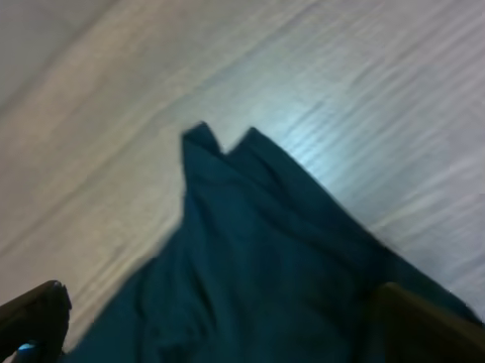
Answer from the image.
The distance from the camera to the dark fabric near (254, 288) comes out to thirty-one centimetres.
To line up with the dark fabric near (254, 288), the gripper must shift right.
